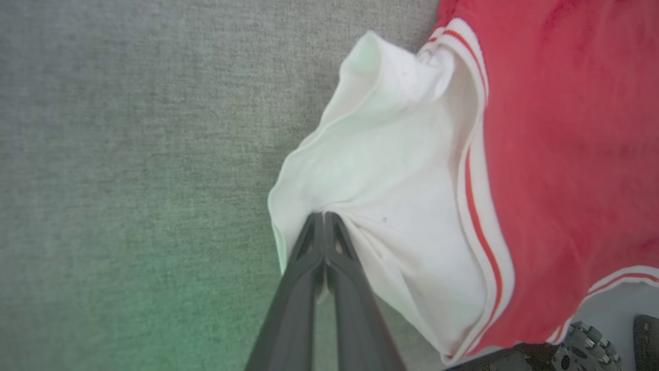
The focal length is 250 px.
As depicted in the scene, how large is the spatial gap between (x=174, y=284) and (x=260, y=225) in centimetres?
4.0

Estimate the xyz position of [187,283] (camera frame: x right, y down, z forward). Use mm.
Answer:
(-55, 42, 99)

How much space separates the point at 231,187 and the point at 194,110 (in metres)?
0.033

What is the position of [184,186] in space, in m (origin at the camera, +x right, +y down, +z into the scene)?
(-0.055, 0.003, 0.096)

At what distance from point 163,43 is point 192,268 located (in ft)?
0.290

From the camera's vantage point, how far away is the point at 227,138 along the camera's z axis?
0.327 ft

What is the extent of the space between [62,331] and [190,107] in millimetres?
96

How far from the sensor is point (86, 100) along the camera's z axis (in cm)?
8.9

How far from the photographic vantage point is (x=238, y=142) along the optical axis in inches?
3.96

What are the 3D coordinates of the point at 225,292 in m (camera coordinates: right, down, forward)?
(-0.042, 0.047, 0.103)

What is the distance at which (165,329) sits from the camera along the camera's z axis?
0.097 m

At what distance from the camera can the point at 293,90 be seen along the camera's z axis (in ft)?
0.347

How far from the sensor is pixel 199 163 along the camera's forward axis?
0.319ft

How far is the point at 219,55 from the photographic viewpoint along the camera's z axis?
10.0cm

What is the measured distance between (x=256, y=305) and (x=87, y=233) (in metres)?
0.069

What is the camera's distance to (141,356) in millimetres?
96

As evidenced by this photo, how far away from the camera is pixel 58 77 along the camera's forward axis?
3.44 inches
